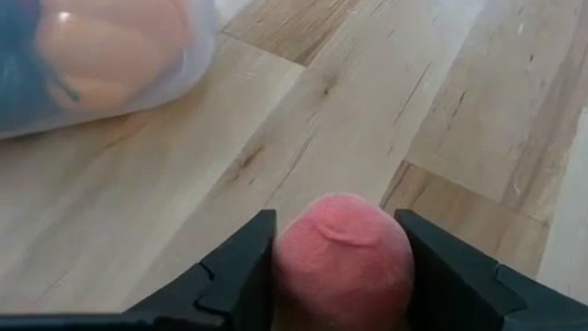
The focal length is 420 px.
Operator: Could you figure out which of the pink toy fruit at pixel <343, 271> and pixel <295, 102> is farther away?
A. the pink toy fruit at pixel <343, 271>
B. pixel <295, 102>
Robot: B.
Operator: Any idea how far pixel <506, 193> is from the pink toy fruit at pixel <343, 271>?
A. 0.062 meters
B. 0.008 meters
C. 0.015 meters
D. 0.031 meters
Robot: A.
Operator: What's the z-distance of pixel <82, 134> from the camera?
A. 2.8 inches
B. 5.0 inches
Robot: B.
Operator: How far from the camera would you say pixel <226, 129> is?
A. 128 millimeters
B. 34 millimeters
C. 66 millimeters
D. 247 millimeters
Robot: A.
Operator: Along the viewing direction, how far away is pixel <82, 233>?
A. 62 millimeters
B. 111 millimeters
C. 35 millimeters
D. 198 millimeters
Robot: B.
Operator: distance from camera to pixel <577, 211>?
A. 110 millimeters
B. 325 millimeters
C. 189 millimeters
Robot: A.
